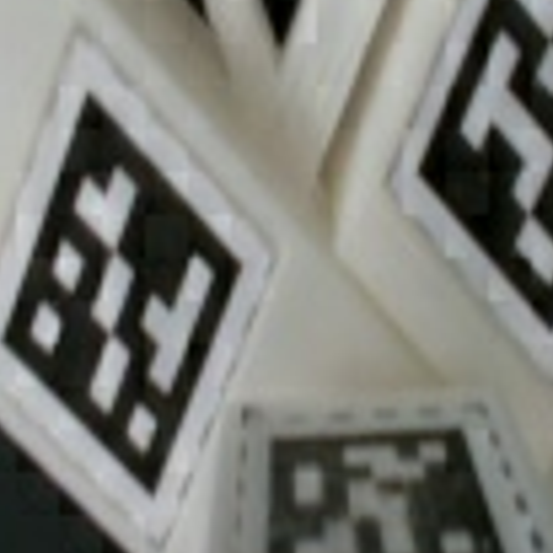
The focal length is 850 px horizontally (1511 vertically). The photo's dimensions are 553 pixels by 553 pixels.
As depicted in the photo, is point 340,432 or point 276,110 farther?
point 276,110

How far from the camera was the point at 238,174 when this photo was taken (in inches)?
3.63

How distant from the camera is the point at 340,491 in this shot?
7.2cm

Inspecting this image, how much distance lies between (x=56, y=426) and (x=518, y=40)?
0.06 metres

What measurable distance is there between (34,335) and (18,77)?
0.02m

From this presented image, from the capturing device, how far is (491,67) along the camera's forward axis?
3.58 inches

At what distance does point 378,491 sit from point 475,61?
0.03m

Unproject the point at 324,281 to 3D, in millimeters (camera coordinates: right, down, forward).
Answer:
(5, 0, 93)

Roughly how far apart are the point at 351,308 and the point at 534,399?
0.02 m

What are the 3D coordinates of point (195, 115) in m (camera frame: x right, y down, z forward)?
(-0.009, -0.010, 0.092)

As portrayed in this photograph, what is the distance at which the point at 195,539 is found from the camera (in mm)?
98

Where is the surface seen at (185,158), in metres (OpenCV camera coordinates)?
(-0.010, -0.007, 0.092)

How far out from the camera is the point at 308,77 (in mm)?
99

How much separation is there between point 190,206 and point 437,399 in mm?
29

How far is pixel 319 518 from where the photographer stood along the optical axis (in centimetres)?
7.0

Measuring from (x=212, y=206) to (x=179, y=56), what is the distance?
11 mm

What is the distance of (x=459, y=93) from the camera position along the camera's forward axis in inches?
3.60

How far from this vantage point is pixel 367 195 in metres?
0.09

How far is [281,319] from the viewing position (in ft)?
0.31
